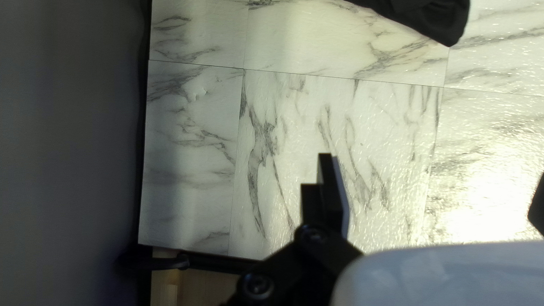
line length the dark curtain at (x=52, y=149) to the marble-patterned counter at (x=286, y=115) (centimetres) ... 31.8
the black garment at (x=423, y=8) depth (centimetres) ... 48.9
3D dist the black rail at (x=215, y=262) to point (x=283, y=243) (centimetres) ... 11.9
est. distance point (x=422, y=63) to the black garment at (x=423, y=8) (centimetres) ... 7.7
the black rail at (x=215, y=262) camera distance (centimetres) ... 58.6
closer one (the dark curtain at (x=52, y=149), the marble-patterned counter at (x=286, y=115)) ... dark curtain
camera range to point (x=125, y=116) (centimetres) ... 56.2
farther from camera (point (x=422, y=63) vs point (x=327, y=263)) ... point (x=422, y=63)
